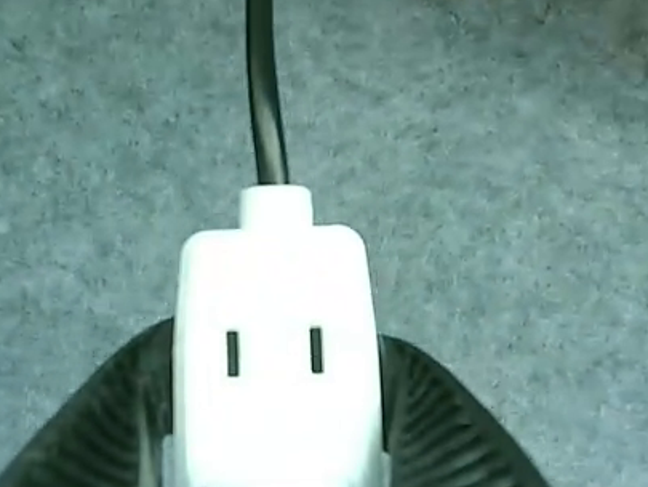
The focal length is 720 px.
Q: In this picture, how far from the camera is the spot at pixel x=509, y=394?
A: approximately 213 mm
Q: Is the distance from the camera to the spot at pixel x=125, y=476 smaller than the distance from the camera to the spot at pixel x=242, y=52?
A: yes
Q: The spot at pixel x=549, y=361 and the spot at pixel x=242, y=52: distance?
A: approximately 129 mm
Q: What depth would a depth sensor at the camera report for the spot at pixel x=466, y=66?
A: approximately 221 mm
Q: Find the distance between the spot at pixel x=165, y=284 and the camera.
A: approximately 206 mm
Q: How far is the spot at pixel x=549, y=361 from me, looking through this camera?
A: approximately 215 mm
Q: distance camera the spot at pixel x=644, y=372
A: approximately 217 mm
